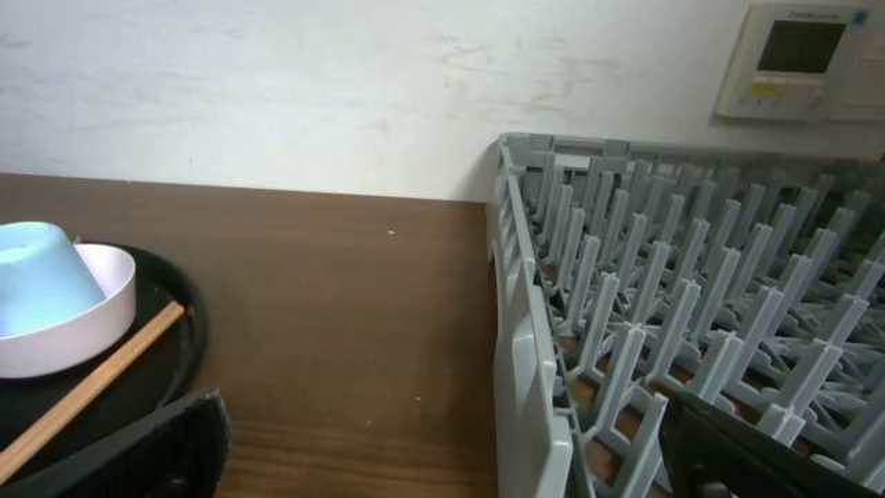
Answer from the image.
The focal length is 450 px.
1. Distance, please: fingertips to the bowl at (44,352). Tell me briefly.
It's 34 cm.
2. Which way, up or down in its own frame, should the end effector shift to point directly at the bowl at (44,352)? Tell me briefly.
It's down in the gripper's frame.
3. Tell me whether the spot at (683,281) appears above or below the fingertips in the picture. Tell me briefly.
The spot at (683,281) appears above the fingertips in the picture.
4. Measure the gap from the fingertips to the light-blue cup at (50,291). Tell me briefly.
approx 34 cm
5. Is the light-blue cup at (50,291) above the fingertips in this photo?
Yes.
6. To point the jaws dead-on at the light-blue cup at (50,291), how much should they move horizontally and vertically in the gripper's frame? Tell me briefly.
It's 27 cm left and 8 cm down.
